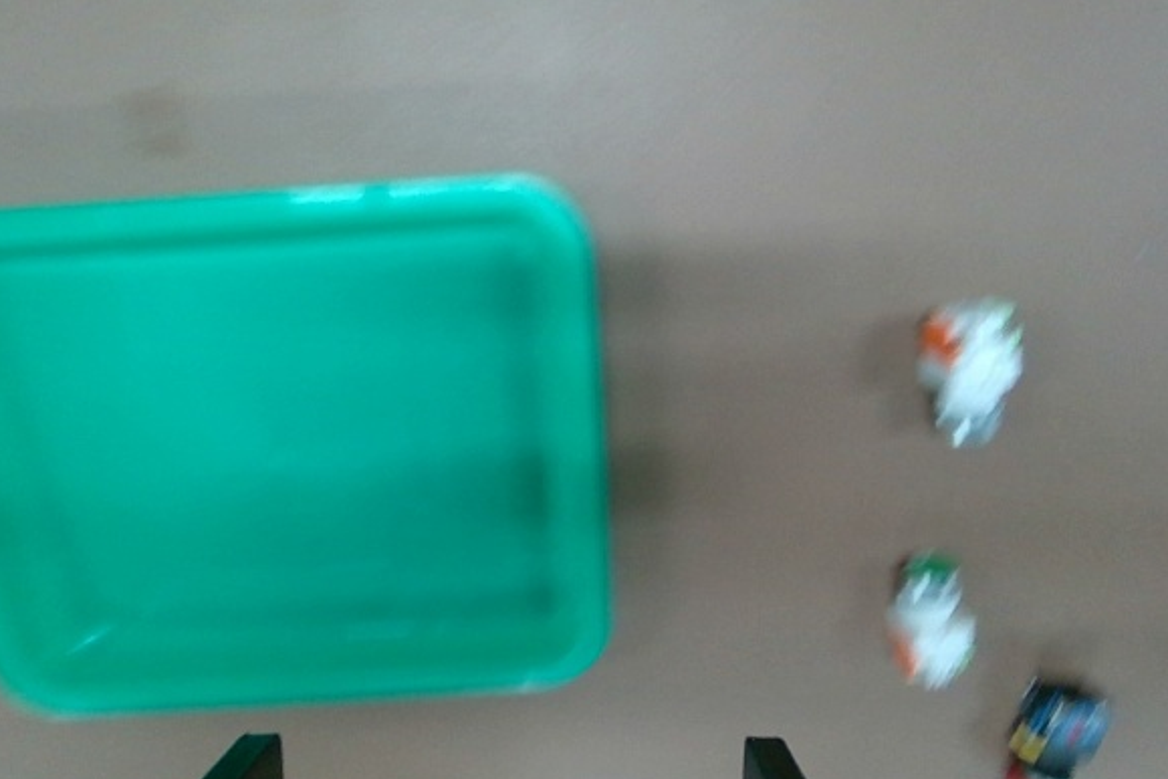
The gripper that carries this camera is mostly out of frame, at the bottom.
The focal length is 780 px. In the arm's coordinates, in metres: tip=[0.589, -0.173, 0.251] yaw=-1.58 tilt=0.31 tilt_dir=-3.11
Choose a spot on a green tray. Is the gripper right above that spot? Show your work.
Green tray: pixel (590, 430)
Going straight down, the gripper lands at: (536, 383)
Offset right in the image ≈ 0.026 m
Offset up in the image ≈ -0.017 m
Image right, in the arm's axes = (cos(yaw), sin(yaw)) = (cos(-1.58), sin(-1.58)) = (-0.009, -1.000)
Image up, in the arm's axes = (-sin(yaw), cos(yaw)) = (1.000, -0.009)
Move = offset right · image right + offset up · image up = 0.026 · (-0.009, -1.000) + (-0.017) · (1.000, -0.009) = (-0.017, -0.026) m
New position = tip + move = (0.589, -0.173) + (-0.017, -0.026) = (0.572, -0.199) m
Distance to move = √((-0.017)² + (-0.026)²) = 0.031 m
Lined up (within 0.02 m)? 0.031 ≥ 0.02, so no
